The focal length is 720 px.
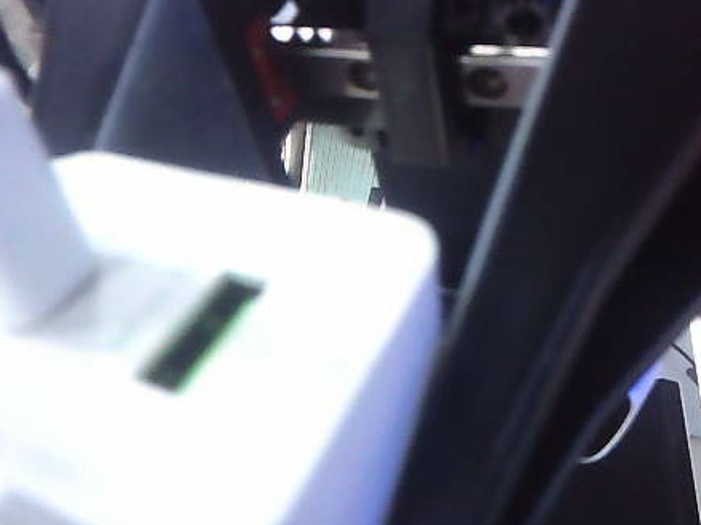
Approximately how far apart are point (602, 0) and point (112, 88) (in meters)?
0.06

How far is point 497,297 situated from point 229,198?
0.081ft

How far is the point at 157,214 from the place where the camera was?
0.06 m

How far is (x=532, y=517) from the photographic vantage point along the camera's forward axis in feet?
0.22

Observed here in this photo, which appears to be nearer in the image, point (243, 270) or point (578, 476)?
point (243, 270)

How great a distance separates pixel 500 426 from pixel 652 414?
50.8 cm

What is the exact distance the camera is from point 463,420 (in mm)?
64

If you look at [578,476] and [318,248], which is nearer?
[318,248]

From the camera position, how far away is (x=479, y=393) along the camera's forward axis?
0.208ft

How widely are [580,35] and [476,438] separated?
0.118ft

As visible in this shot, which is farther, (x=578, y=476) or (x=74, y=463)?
(x=578, y=476)

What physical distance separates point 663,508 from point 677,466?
3.4 cm

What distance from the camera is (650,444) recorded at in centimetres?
50.7

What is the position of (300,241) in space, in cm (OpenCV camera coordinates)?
(-0.4, -0.2, 5.9)

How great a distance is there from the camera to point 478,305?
2.48 inches

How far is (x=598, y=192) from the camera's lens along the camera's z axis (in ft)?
0.20

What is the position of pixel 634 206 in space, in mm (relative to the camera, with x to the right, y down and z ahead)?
(24, -5, 62)

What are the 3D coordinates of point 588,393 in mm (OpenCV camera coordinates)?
(22, 12, 67)

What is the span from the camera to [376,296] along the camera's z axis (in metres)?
0.06

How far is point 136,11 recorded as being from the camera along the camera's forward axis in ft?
0.31
